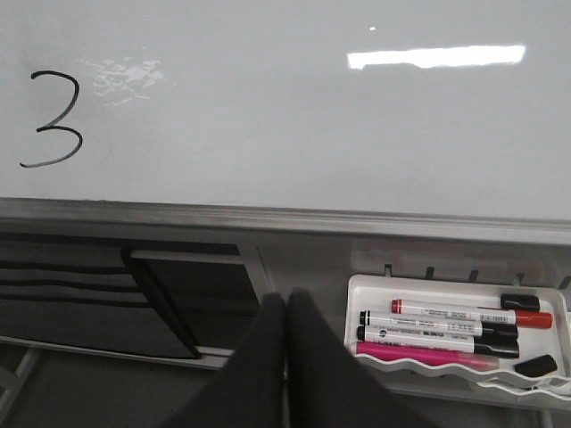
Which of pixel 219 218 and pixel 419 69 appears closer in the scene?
pixel 419 69

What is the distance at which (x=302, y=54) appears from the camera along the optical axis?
306 millimetres

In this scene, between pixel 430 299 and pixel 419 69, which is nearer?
pixel 419 69

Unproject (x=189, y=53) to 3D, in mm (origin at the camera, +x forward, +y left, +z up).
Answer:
(324, 74, 111)

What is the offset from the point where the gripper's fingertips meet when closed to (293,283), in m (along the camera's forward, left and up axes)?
(0.366, -0.005, -0.056)

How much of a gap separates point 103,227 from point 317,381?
0.370 metres

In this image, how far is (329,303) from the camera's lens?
50.8 centimetres

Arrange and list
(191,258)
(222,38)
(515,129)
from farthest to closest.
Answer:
(191,258) → (222,38) → (515,129)

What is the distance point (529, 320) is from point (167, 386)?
3.186ft

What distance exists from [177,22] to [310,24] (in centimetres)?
9.8

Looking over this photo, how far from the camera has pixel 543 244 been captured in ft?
1.005

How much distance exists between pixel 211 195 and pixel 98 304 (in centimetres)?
33.3

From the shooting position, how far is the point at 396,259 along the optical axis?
0.424 m

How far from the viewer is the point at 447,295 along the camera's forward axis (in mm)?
440

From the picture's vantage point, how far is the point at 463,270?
42.1 centimetres

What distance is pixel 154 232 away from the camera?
1.307 ft

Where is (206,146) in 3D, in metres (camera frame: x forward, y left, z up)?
(0.343, 0.065, 0.045)

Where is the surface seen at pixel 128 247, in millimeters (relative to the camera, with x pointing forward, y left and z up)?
(486, 179, -47)

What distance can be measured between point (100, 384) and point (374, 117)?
1.155m

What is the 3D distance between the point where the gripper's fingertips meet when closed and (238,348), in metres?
0.036

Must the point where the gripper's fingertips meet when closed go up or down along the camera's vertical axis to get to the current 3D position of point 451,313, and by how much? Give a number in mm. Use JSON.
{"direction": "down", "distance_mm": 74}

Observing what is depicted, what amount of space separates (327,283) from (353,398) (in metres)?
0.412

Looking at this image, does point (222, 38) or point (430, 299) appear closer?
point (222, 38)

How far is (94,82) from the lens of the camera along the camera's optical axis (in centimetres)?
34.9

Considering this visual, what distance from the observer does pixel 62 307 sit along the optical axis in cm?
61.5

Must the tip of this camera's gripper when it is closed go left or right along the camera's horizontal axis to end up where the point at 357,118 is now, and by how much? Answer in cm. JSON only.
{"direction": "right", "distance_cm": 4.8}

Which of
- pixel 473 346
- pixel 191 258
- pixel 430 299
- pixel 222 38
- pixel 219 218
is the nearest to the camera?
pixel 222 38
